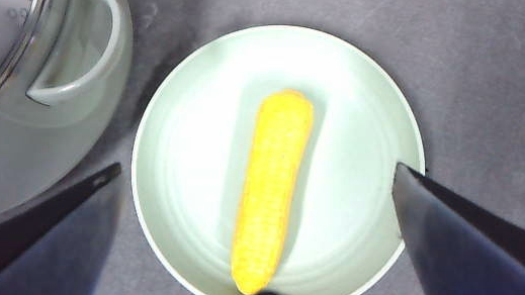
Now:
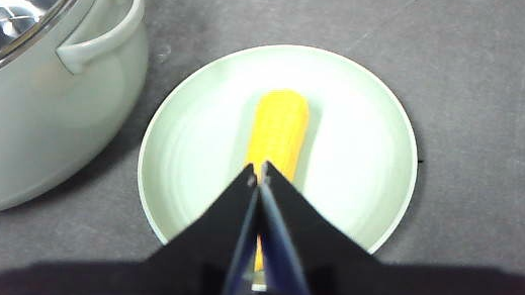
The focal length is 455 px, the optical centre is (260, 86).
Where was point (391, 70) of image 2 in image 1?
[406, 54]
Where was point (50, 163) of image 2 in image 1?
[37, 183]
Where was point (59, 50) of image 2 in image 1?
[31, 93]
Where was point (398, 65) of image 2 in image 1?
[414, 47]
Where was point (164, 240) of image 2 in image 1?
[164, 260]
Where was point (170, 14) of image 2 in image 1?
out of view
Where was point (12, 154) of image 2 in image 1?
out of view
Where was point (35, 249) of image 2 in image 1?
hidden
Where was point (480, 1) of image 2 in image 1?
out of view
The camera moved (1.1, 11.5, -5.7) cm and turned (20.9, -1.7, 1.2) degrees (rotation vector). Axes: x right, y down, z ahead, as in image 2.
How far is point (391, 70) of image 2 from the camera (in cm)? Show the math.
Match in image 1: (406, 54)
Lens distortion: small
Without the rotation = (406, 54) rotated by (-20.9, 1.7, -1.2) degrees = (429, 221)
Parallax in y = 221 - 70 = 151 px
Pixels from centre = 221 - 86 = 135 px
Depth = (focal length × move down - pixels from centre × move ahead) / parallax = (455 × 11.5 - 135 × (-5.7)) / 151 = (5232.5 - (-769.5)) / 151 = 6002 / 151 = 39.7 cm
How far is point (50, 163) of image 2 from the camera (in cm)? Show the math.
Match in image 1: (37, 183)
Lens distortion: small
Without the rotation = (37, 183) rotated by (-20.9, 1.7, -1.2) degrees = (23, 383)
Parallax in y = 383 - 163 = 220 px
Pixels from centre = 383 - 86 = 297 px
Depth = (focal length × move down - pixels from centre × move ahead) / parallax = (455 × 11.5 - 297 × (-5.7)) / 220 = (5232.5 - (-1692.9)) / 220 = 6925.4 / 220 = 31.5 cm
